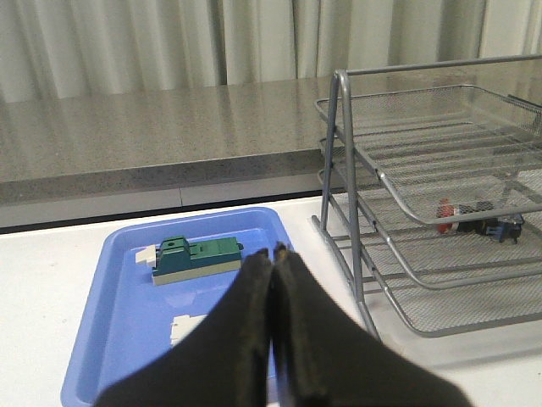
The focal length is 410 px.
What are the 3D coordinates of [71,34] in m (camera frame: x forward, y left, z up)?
(1.161, 0.555, 0.417)

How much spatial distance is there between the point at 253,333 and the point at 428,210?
35.8cm

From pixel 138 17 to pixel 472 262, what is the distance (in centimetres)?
105.6

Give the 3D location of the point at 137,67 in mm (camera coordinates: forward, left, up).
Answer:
(1231, 395, 346)

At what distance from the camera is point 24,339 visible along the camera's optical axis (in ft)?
1.612

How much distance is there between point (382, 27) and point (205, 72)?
54.3 centimetres

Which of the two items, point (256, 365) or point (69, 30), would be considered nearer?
point (256, 365)

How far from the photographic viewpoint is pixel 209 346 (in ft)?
0.241

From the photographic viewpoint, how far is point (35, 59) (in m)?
1.187

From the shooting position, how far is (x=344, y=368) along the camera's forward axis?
6.6cm

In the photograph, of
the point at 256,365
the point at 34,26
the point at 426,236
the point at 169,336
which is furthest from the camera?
the point at 34,26

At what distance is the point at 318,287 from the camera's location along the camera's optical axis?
0.315 feet

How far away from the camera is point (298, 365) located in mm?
70

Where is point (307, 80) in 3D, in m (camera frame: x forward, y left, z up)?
(1.253, -0.109, 0.315)

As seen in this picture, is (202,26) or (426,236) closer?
(426,236)

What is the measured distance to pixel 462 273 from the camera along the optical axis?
52.0cm

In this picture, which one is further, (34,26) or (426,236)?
(34,26)

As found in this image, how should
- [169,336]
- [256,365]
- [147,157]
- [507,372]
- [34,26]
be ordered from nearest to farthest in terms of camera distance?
[256,365] < [507,372] < [169,336] < [147,157] < [34,26]

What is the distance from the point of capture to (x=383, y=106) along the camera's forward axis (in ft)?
2.165

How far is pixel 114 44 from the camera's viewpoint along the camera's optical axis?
3.805 ft

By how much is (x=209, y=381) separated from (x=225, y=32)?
121.5 cm

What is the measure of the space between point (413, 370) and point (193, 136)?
2.621 ft

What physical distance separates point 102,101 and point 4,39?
30.4cm
